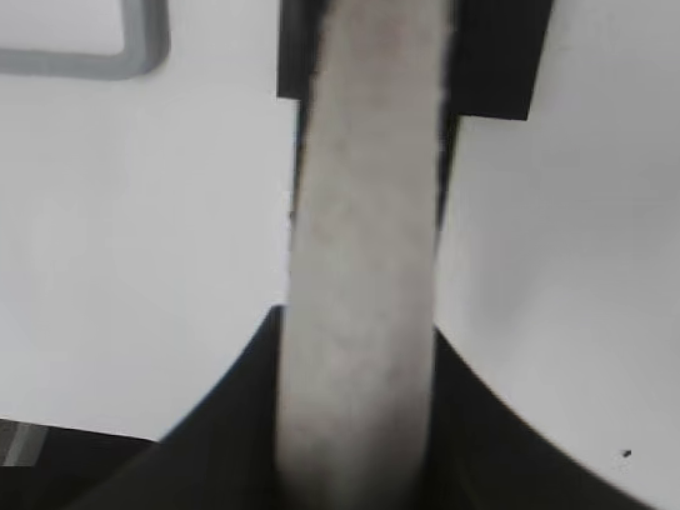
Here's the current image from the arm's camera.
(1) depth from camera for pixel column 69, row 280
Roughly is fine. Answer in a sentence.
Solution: The distance between the lens and pixel column 69, row 280 is 24 cm.
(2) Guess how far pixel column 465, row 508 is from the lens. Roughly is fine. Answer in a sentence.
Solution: From the lens, pixel column 465, row 508 is about 6 cm away.
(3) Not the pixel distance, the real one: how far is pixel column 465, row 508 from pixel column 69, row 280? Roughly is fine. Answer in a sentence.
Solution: Measured point to point, pixel column 465, row 508 and pixel column 69, row 280 are 21 cm apart.
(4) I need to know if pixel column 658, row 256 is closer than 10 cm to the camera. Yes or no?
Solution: No
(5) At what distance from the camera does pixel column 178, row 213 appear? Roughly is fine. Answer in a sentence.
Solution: The camera sees pixel column 178, row 213 at a depth of 22 cm.
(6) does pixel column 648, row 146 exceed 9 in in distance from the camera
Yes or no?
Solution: No
